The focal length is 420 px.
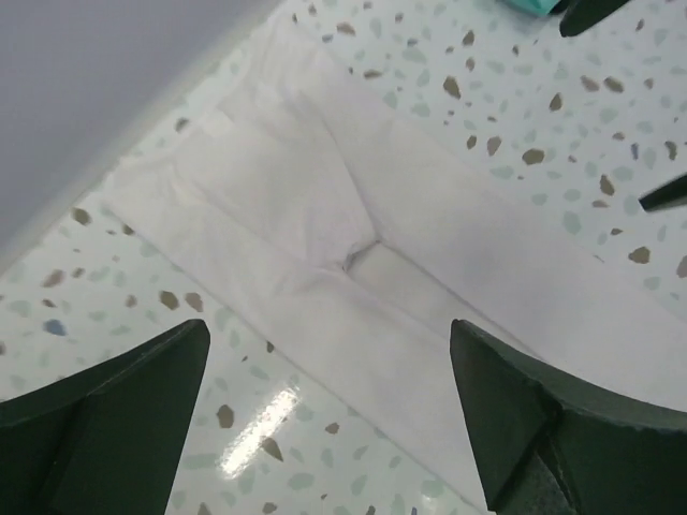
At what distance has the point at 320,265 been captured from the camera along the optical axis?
367mm

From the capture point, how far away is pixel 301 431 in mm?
340

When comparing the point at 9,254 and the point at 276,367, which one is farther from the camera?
the point at 9,254

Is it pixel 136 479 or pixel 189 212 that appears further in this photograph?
pixel 189 212

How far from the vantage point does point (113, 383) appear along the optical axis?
0.293ft

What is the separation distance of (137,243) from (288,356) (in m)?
0.17

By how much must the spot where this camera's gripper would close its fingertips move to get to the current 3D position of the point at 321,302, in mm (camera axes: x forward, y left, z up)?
(213, 17, -11)

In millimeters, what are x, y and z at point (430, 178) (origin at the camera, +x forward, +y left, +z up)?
(383, -74, 75)

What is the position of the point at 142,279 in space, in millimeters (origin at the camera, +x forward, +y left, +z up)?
(370, 185, -17)

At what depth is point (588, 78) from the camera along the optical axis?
403mm

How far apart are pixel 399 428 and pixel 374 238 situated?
0.526 feet

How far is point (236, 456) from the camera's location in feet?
1.10

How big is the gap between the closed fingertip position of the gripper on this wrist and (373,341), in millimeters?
212

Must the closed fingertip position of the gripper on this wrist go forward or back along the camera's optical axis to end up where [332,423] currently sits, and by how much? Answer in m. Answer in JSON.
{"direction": "forward", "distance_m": 0.193}

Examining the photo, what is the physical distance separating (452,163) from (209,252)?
0.23 metres

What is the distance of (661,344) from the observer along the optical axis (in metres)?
0.35

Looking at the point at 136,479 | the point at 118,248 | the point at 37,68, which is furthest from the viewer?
the point at 118,248

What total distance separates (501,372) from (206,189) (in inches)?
13.55

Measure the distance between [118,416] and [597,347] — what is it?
1.207ft

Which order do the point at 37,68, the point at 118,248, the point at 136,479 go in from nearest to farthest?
the point at 136,479 → the point at 37,68 → the point at 118,248

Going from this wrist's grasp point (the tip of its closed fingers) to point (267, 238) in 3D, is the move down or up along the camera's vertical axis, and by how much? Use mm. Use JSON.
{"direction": "up", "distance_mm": 44}

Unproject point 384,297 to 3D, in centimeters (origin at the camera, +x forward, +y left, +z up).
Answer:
(36.1, -3.0, -3.2)

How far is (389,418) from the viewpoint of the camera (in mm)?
340

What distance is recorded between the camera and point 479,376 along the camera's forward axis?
0.12 m

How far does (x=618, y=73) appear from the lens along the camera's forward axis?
0.40 meters

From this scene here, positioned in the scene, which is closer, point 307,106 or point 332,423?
point 332,423

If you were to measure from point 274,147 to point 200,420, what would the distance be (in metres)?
0.25
